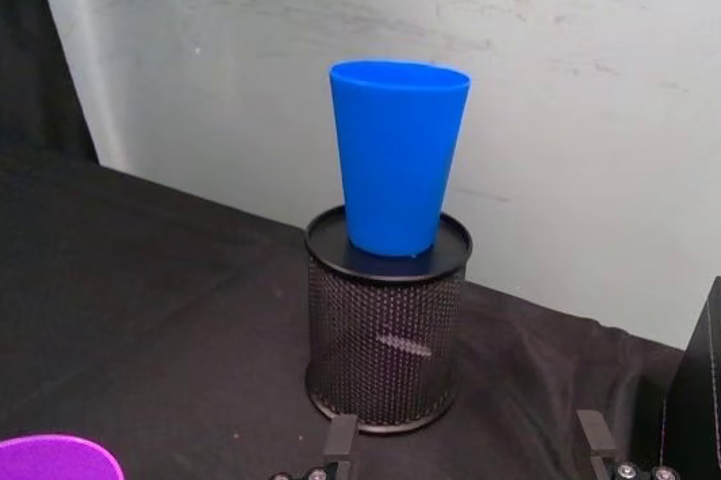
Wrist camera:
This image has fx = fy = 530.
Is the width of the blue cup at pixel (x=397, y=111) above 100 millimeters? Return JSON.
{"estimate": false}
